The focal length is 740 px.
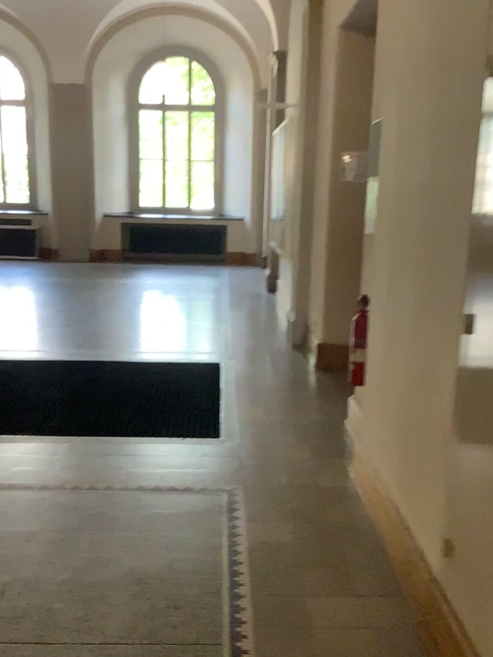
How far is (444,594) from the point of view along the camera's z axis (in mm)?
2280

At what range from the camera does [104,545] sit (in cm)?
302

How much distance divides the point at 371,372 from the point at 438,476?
94 centimetres

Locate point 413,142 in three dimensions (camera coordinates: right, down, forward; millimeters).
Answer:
(621, -690, 2794)

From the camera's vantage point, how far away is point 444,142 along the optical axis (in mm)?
2369

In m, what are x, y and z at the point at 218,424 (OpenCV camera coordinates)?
(-0.17, 0.60, 4.64)

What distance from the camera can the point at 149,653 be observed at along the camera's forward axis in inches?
91.5

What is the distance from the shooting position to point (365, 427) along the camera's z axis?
11.1 ft

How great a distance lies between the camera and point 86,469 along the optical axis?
3.85 meters

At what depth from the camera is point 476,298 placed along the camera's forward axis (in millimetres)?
1894

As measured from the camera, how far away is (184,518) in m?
3.32

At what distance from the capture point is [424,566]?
2.49 metres

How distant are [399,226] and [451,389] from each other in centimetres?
92

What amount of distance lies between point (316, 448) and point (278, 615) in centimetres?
176

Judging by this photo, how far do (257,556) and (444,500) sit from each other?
100 cm

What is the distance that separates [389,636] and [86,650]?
1.00 m

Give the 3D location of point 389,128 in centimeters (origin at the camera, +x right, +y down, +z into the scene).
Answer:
(56, -78, 294)
